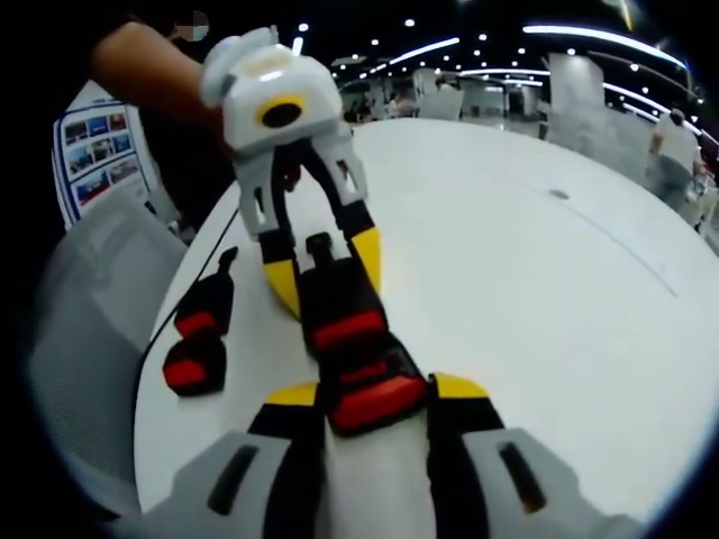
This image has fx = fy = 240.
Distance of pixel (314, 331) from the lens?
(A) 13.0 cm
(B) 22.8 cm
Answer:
A
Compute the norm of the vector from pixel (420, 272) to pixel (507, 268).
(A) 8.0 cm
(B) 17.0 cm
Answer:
A
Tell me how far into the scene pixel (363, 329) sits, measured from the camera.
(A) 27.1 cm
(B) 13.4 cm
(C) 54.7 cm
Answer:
B
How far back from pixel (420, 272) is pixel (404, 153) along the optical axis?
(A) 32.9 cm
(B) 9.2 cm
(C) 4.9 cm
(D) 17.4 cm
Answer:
A
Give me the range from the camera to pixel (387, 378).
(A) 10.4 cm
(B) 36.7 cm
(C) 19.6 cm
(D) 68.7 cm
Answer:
A
